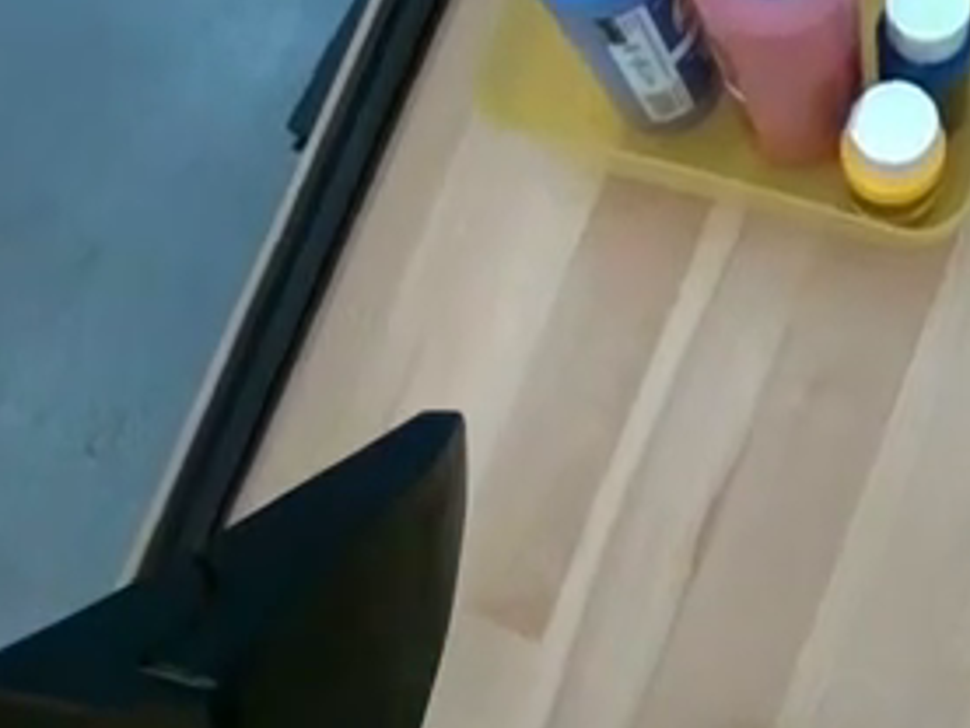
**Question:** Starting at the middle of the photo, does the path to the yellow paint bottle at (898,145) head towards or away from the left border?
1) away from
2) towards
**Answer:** 1)

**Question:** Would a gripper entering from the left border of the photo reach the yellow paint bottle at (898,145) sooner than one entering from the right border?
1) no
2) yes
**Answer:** 1)

